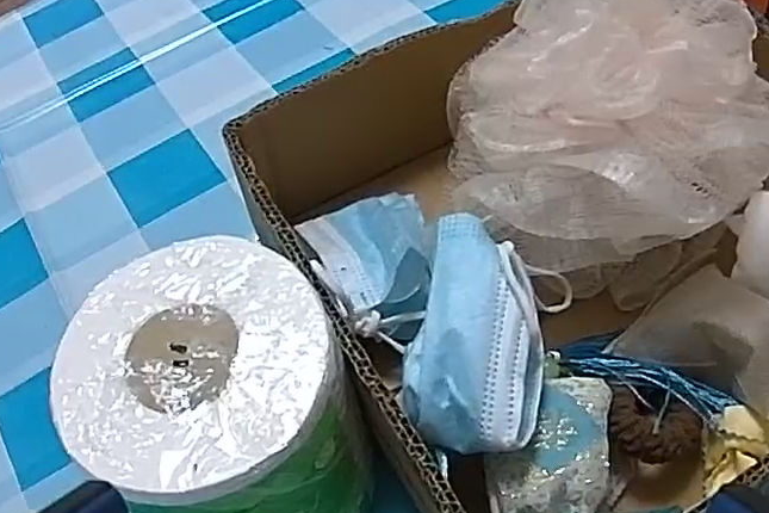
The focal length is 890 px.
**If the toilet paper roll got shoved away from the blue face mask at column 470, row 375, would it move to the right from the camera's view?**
No

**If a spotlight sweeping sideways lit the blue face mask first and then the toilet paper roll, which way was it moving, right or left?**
Left

